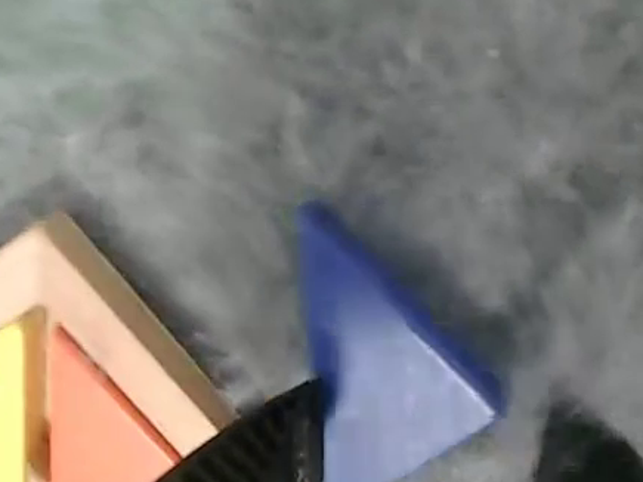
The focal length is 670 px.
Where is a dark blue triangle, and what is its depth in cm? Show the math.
Pixel: (382, 358)
Opposite edges: (313, 366), (472, 358)
Apparent size = √((472 − 313)² + (366 − 358)²) = 159 px
Real size ≈ 2.8 cm
Distance = focal length × real size / apparent size = 670 × 2.8 / 159 = 11.8 cm
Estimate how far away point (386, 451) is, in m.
0.122
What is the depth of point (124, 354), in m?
0.119
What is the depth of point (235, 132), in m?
0.112
